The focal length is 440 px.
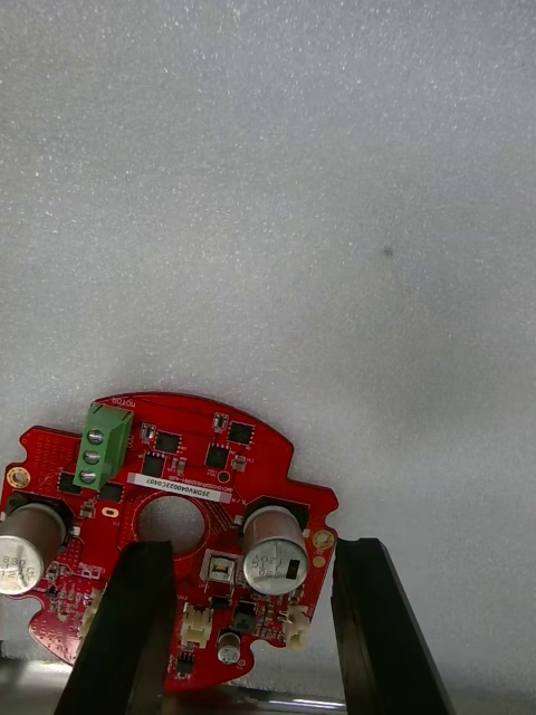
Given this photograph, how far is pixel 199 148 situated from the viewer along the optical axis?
0.317ft

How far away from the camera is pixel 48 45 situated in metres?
0.090

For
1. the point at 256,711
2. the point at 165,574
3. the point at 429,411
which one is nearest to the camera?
the point at 165,574

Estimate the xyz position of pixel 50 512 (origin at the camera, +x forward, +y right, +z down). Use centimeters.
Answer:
(11.3, -5.4, 4.3)

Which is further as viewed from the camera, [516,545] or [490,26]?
[516,545]

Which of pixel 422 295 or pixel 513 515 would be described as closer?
pixel 422 295

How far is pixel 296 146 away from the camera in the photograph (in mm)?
97

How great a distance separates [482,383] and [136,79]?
111mm

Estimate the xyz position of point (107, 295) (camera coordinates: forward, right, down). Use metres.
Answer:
(0.106, -0.036, -0.012)

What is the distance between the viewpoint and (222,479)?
0.117 m

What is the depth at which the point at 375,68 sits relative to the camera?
0.304 ft

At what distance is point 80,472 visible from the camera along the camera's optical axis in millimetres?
101

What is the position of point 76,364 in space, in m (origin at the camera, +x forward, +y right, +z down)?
(0.112, -0.046, 0.005)

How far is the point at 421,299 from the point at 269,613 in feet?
0.315

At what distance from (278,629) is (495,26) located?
15.8 centimetres

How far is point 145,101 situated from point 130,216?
0.080 ft

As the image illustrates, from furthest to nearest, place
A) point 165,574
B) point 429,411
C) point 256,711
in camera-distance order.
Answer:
point 256,711
point 429,411
point 165,574

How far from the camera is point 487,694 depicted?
15.2cm

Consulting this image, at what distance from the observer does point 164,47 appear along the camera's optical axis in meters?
0.091

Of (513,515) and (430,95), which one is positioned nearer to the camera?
(430,95)

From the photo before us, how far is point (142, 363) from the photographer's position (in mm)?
112

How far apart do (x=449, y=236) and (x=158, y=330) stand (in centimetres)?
7.4
